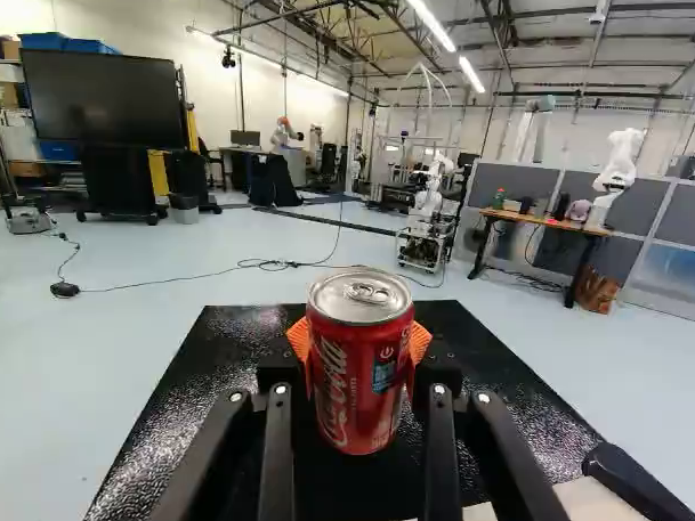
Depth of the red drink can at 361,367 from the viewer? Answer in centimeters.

~13.2 cm

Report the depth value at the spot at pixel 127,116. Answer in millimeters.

~2980 mm

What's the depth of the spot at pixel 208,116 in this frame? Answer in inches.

~227.3 in

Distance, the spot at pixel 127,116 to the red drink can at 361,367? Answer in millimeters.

~3949 mm

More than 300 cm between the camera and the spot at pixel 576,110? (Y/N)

Y

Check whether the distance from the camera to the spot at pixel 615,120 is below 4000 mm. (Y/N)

N

